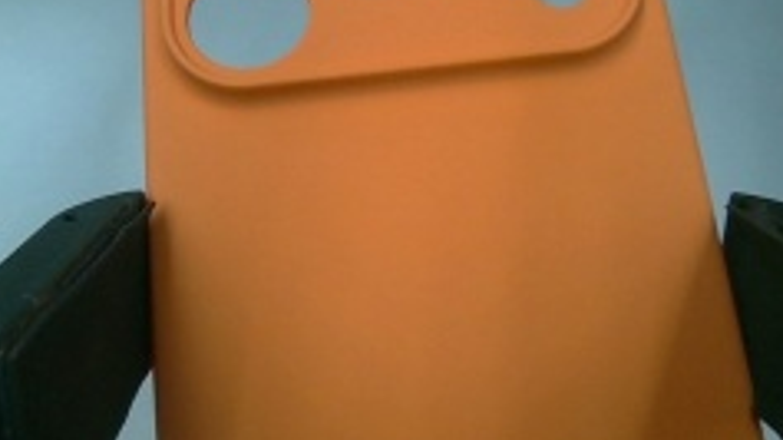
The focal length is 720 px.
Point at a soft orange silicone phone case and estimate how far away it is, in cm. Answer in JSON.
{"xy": [457, 385], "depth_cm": 8.2}
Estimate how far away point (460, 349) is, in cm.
8.3
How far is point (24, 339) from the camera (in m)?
0.059
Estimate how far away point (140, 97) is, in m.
0.268
